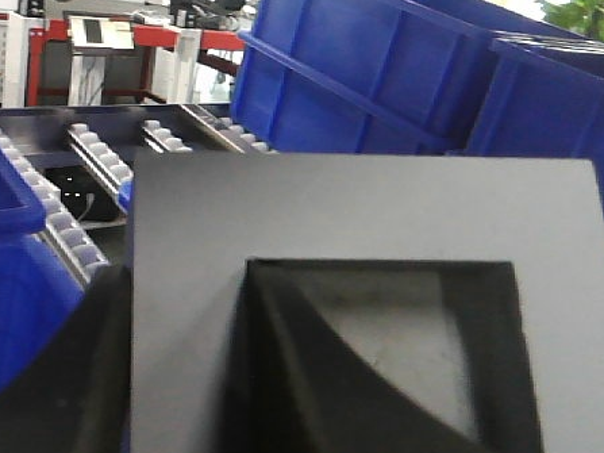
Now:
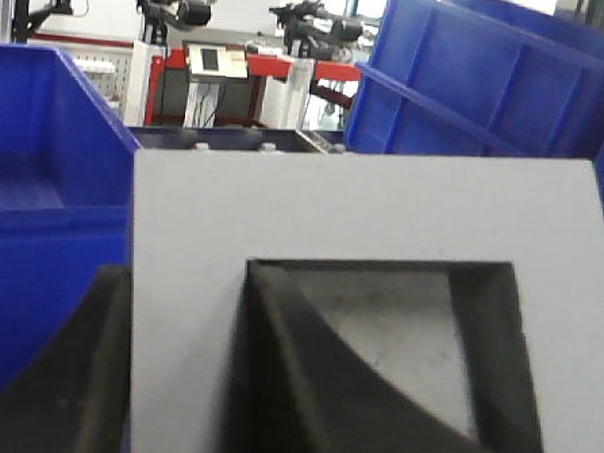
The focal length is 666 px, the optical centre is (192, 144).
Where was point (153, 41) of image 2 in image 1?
[29, 12]
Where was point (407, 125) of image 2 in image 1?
[291, 95]
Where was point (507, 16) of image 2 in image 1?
out of view
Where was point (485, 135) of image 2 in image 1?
[367, 105]
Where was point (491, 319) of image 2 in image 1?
moved
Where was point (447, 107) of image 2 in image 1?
[330, 77]
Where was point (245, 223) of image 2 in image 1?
moved
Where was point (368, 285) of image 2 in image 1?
moved
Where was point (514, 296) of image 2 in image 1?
moved
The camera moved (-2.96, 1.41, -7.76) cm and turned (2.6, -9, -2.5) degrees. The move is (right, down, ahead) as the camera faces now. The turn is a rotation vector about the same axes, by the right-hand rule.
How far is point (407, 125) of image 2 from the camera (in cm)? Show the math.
Same point in image 1: (291, 95)
Lens distortion: small
Without the rotation = (291, 95) rotated by (-2.6, 9, 2.5) degrees = (403, 131)
Parallax in y = 131 − 125 = 6 px, too small to triangulate
Depth by eye ≈ 119.8 cm
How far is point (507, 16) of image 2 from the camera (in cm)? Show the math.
Same point in image 1: out of view, so can't triangulate
Depth by eye ≈ 134.0 cm
